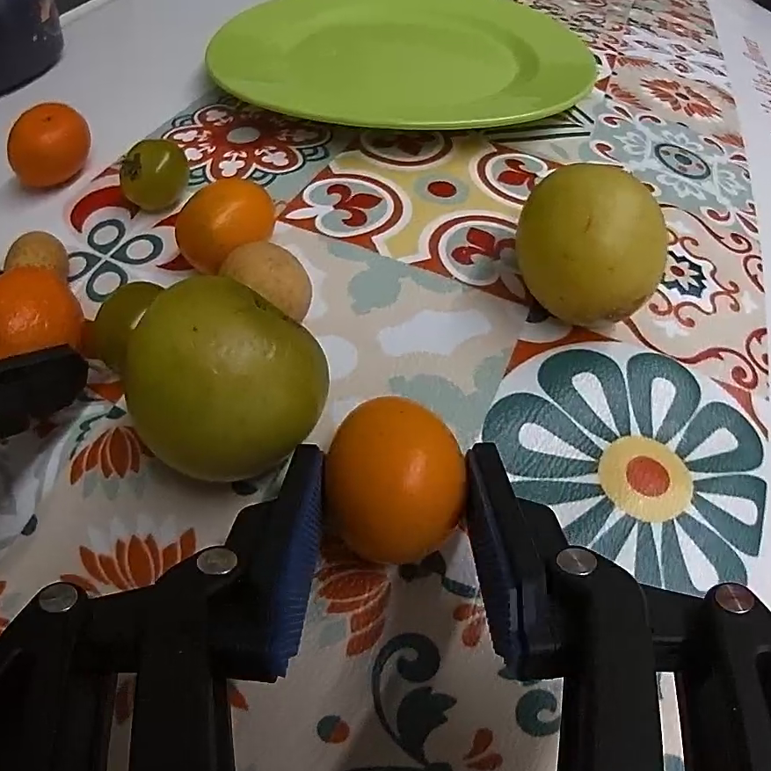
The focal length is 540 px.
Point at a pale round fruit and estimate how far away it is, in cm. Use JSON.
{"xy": [262, 265], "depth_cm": 15.1}
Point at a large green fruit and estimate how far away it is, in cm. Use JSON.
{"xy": [222, 376], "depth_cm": 10.7}
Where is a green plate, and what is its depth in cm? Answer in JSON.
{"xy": [374, 54], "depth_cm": 28.9}
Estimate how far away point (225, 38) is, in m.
0.28
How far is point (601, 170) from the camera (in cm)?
15.0
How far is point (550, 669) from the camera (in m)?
0.06
